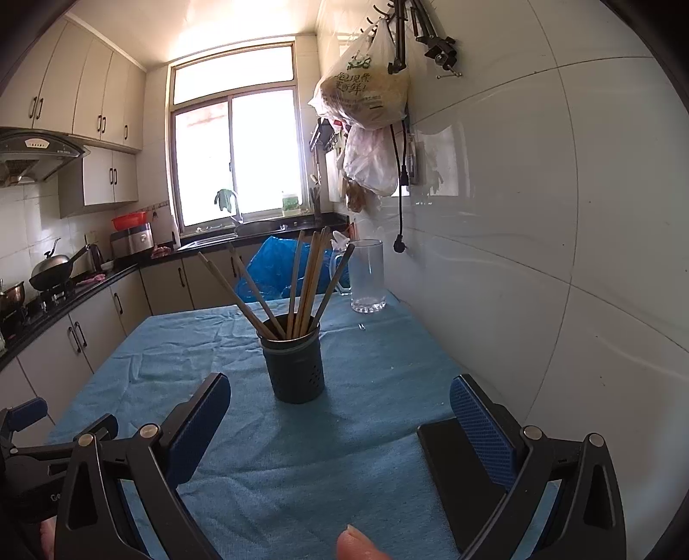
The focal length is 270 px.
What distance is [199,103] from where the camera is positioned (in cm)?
157.6

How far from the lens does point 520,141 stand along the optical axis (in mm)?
272

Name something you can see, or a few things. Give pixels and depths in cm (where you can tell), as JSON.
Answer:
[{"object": "holder", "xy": [295, 366], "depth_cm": 31.2}, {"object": "clear glass mug", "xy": [366, 275]}]

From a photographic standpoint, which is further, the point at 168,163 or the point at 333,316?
the point at 168,163

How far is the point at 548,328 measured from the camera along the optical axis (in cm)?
29.6

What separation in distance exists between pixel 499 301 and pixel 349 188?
0.88 meters

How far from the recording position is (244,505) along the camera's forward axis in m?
0.18

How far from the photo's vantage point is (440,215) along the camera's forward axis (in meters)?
0.56

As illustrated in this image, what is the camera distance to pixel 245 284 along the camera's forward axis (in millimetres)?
863

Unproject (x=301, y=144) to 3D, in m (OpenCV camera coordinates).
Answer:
(-0.302, -1.237, 1.847)

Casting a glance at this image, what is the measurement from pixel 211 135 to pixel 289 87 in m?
0.78

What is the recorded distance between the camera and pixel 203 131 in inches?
67.06

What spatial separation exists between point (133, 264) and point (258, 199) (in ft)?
3.72

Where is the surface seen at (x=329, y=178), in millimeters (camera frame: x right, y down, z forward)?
(-72, -857, 1756)

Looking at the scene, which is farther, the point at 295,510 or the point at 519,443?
the point at 295,510

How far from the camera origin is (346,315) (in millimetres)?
576

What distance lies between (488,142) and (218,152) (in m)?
2.16

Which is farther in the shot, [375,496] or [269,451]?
[269,451]
